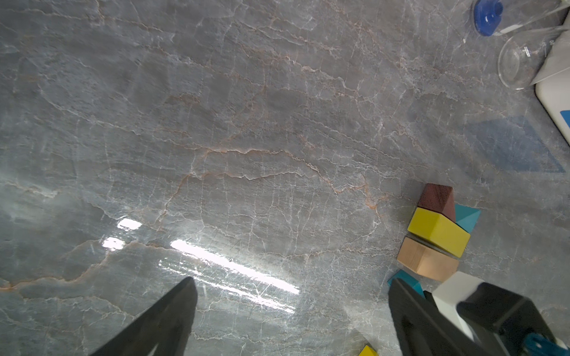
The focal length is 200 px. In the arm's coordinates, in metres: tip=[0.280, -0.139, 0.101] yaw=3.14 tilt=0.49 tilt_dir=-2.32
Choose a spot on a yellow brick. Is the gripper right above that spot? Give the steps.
Yellow brick: pixel (432, 226)
Going straight down, the gripper lands at: (255, 223)
Offset right in the image ≈ 0.185 m
Offset up in the image ≈ -0.016 m
Image right, in the arm's axes = (cos(yaw), sin(yaw)) = (cos(3.14), sin(3.14)) = (-1.000, 0.002)
Image up, in the arm's axes = (-sin(yaw), cos(yaw)) = (-0.002, -1.000)
Move = offset right × image right + offset up × image up = 0.185 × (-1.000, 0.002) + (-0.016) × (-0.002, -1.000) = (-0.185, 0.016) m
New position = tip + move = (0.280, -0.139) + (-0.185, 0.016) = (0.095, -0.123) m
Length of the move = √((-0.185)² + 0.016²) = 0.186 m
Lined up (within 0.02 m)? 0.186 ≥ 0.02, so no
